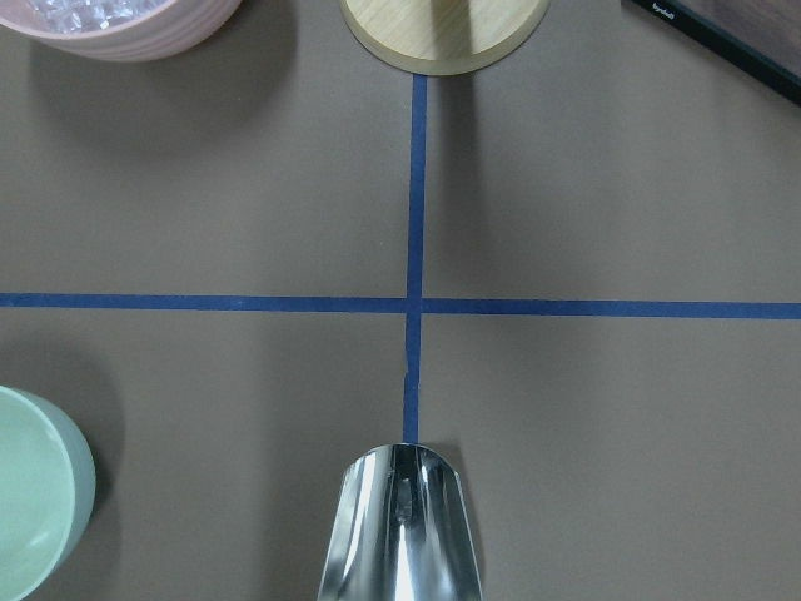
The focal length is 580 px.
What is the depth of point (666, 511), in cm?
35.5
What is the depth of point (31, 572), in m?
0.38
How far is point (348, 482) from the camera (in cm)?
36.5
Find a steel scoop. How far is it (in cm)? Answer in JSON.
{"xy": [402, 544], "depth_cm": 34.4}
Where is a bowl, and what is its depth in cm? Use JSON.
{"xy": [45, 457], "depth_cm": 39.5}
